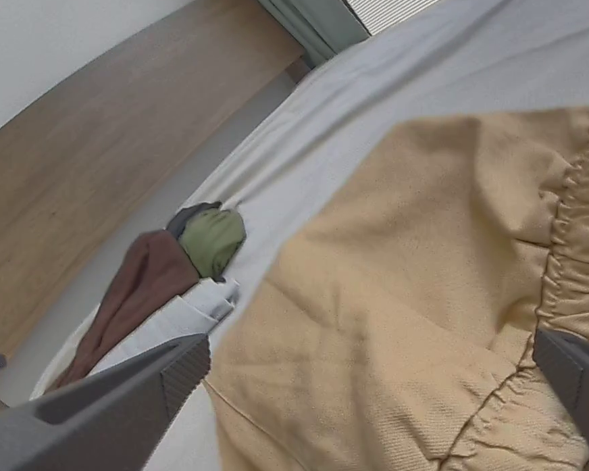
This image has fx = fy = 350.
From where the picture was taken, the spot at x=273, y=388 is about 15 cm away.
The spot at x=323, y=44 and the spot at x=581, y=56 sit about 111 cm from each other.
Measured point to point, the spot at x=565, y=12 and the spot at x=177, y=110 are 98 cm apart.
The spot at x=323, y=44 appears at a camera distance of 115 cm.
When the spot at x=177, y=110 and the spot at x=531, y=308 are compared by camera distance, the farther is the spot at x=177, y=110.
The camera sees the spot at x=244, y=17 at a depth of 112 cm.
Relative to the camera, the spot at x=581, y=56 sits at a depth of 19 cm.
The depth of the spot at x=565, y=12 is 25 cm.
